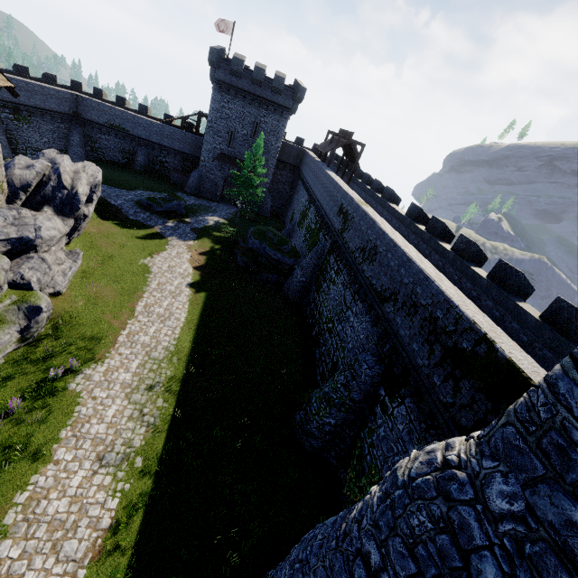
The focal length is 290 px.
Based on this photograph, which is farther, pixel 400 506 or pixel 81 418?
pixel 81 418

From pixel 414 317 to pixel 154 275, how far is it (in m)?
18.6

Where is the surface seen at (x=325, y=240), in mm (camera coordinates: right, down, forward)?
(3091, -4083, 24422)

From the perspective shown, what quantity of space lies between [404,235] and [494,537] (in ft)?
59.2

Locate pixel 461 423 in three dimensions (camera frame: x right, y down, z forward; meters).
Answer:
(4.70, 3.66, 7.89)

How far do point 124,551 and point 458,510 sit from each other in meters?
10.6

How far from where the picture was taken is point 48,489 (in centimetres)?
988

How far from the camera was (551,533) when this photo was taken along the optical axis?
3.51m

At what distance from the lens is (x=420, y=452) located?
5.47m

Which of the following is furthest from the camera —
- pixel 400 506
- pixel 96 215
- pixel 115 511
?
pixel 96 215

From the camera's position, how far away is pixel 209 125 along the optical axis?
123 ft

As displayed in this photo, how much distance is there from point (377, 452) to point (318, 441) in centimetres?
339

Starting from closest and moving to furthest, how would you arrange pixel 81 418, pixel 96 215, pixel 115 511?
1. pixel 115 511
2. pixel 81 418
3. pixel 96 215

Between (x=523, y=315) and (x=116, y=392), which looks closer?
(x=523, y=315)

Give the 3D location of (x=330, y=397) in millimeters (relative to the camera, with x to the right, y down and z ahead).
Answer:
(1938, 5134, 13633)

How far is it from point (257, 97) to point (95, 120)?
73.5 feet

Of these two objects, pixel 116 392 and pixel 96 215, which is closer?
pixel 116 392

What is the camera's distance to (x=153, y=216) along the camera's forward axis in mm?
30109

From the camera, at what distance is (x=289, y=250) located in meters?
28.6

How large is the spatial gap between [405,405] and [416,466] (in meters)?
6.12

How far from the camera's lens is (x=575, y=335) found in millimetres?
9469

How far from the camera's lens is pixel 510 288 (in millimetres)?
12000

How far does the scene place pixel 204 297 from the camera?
22.0 metres
